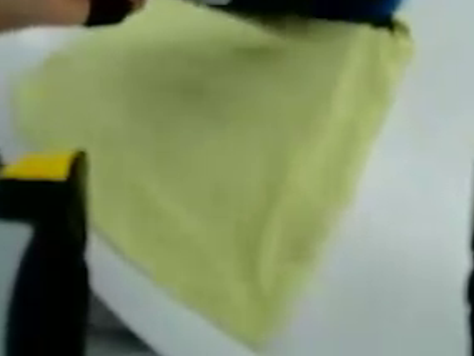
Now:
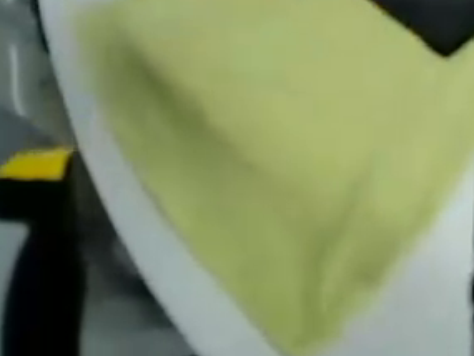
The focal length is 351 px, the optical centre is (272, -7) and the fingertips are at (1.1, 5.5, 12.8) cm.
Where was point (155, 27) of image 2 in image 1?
[78, 83]
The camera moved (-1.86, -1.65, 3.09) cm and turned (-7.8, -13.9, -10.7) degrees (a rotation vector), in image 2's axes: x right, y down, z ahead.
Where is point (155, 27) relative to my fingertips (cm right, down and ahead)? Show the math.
In image 1: (78, 83)
Lens distortion: too large to triangulate
Depth by eye ≈ 32.2 cm
Right of the camera ≈ -11.2 cm
Down from the camera ≈ 3.2 cm
Offset = (right, down, depth) - fingertips = (-11.2, 3.2, 32.2) - (1.1, 5.5, 12.8) = (-12.3, -2.3, 19.4) cm
Between the fingers? no
